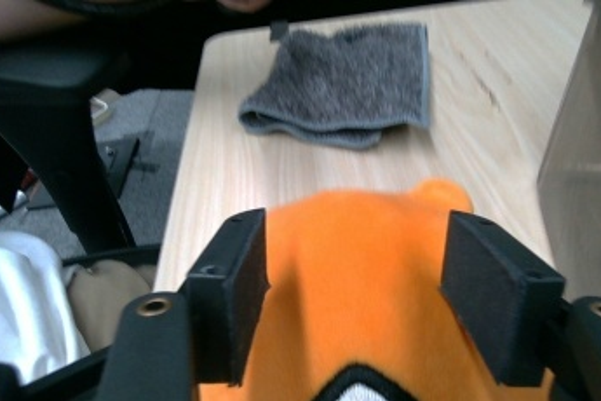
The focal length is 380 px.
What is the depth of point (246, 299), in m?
0.078
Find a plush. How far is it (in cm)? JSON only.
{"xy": [363, 353], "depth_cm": 7.7}
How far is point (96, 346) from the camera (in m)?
0.292
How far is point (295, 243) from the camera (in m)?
0.099
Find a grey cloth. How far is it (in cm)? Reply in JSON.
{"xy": [345, 88], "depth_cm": 30.5}
